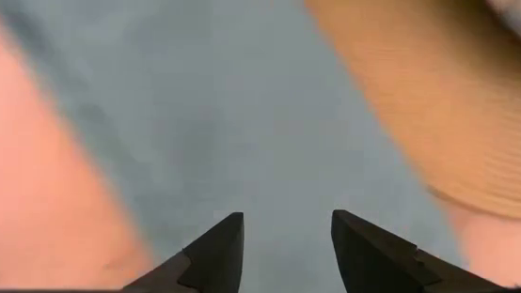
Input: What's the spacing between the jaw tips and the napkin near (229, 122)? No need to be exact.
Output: 0.06 m
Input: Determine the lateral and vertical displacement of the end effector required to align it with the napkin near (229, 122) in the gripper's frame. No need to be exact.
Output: left by 0.03 m, up by 0.03 m
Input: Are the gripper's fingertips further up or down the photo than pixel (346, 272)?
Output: up
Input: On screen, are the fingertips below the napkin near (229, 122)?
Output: yes
